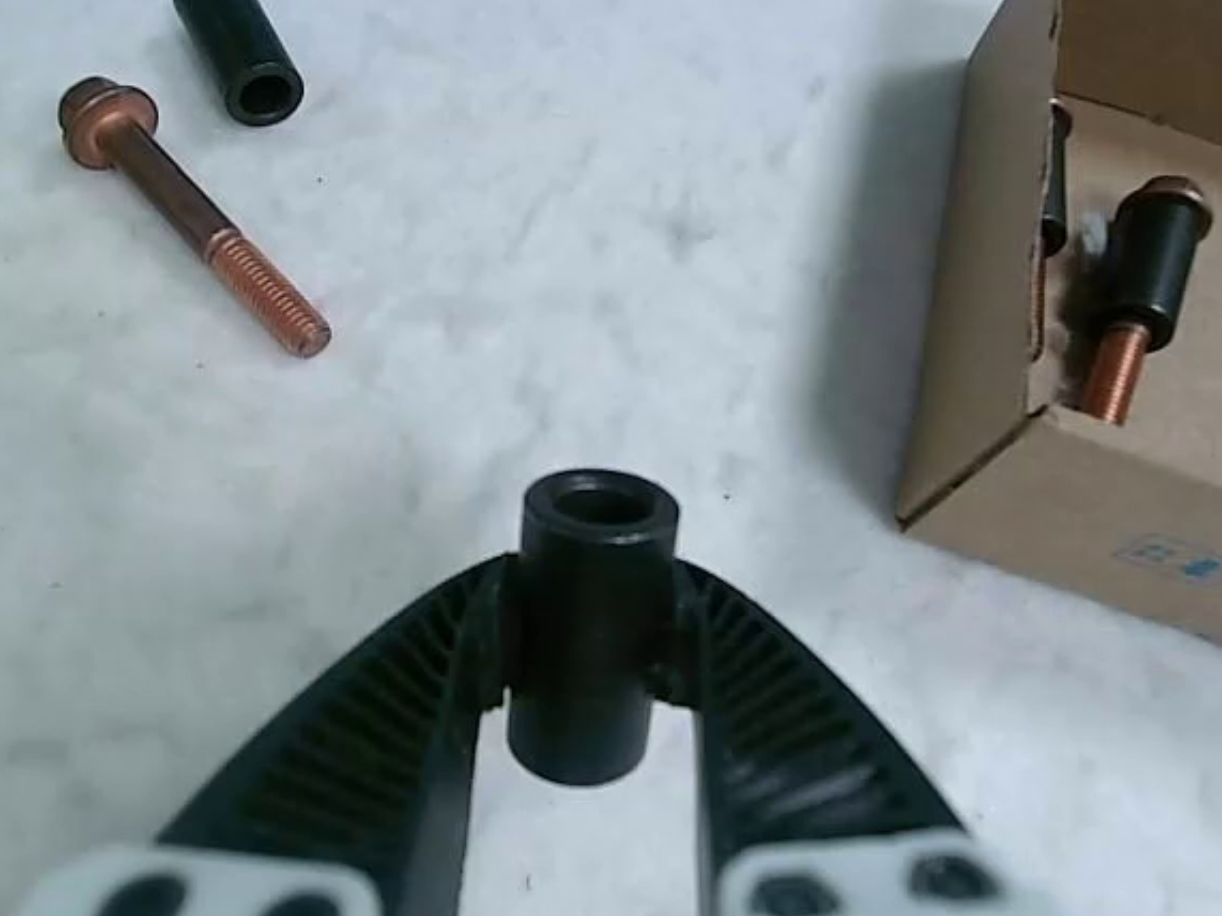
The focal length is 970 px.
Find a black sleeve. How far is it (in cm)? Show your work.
Position in the image: (596, 649)
Opposite edges: (600, 469), (600, 784)
Span in the image = 784 - 469 = 315 px
True span ~ 4.2 cm
Depth = focal length * true span / span in the image = 970 * 4.2 / 315 = 12.9 cm
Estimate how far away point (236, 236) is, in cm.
19.7
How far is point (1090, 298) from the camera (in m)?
0.226
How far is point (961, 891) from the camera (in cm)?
7.5
